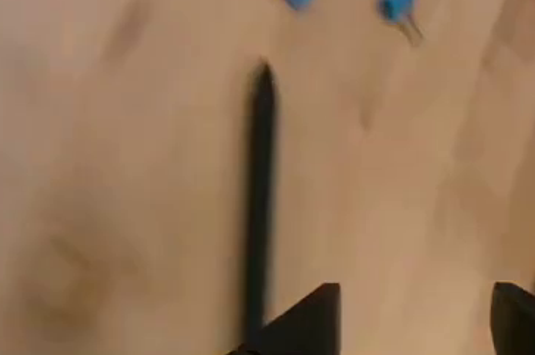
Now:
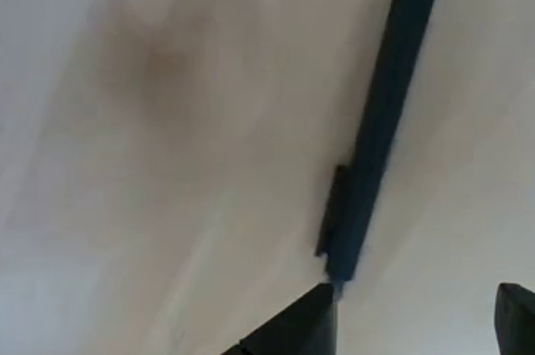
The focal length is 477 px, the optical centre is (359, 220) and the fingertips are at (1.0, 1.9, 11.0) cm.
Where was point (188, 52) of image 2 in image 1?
[90, 306]
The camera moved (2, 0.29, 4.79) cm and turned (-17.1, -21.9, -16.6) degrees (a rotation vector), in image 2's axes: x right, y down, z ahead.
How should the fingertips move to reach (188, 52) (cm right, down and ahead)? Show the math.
In image 1: (90, 306)
Lens distortion: small
Corrected for the turn = (90, 306) rotated by (17.1, 21.9, 16.6) degrees = (301, 114)
Shift in x = 301 - 188 = 113 px
Pixels from centre = 301 - 359 = -58 px
Depth = (focal length * move right - pixels from centre * move ahead) / shift = (477 * 2 - (-58) * 4.79) / 113 = (954 - (-277.82)) / 113 = 1231.82 / 113 = 10.9 cm
Right of the camera = (x - centre x) * depth / focal length = (188 - 359) * 10.9 / 477 = -3.9 cm
Down from the camera = (y - centre y) * depth / focal length = (52 - 220) * 10.9 / 477 = -3.8 cm
From the fingertips = (right, down, depth) - fingertips = (-3.9, -3.8, 10.9) - (1.0, 1.9, 11.0) = (-4.9, -5.7, -0.1) cm
Is that point where the fingertips would close? no
